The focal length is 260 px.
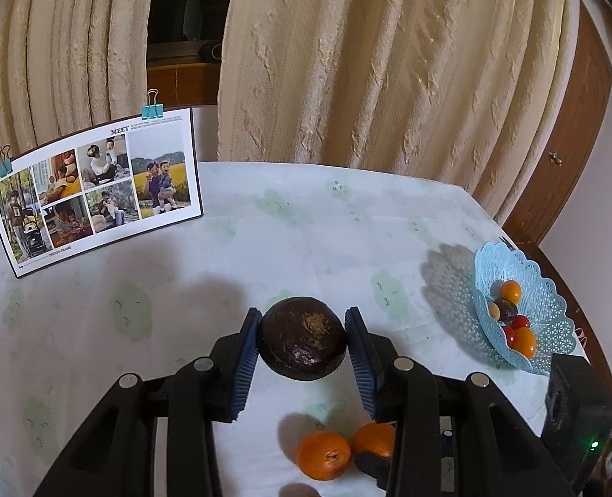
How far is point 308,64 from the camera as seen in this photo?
0.44 m

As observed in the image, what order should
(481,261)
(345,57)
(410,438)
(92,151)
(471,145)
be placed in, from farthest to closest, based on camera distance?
1. (471,145)
2. (345,57)
3. (481,261)
4. (92,151)
5. (410,438)

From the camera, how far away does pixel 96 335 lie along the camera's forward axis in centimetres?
17.4

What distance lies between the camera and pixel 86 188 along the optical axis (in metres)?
0.21

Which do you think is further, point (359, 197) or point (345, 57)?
point (345, 57)

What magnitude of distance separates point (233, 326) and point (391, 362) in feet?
0.57

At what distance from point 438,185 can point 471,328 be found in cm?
36.6

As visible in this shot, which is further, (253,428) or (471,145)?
(471,145)

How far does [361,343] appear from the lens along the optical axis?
93 millimetres

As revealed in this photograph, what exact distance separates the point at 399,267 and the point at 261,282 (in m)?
0.17

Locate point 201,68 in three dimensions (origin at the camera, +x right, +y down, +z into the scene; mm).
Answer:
(-248, -427, 476)

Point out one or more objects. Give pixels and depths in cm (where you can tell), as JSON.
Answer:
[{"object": "blue basket", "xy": [557, 307]}, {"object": "tabletop", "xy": [221, 265], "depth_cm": 26.8}, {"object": "dark round fruit", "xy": [301, 337], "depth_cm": 10.3}]

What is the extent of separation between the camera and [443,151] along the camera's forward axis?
0.73 metres

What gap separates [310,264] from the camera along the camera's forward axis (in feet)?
0.96

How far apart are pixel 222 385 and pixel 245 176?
0.35 m

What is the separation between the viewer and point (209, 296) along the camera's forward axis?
238mm

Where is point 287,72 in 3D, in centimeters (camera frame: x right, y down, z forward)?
(-4.0, -38.0, 47.3)

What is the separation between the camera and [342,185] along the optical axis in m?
0.43
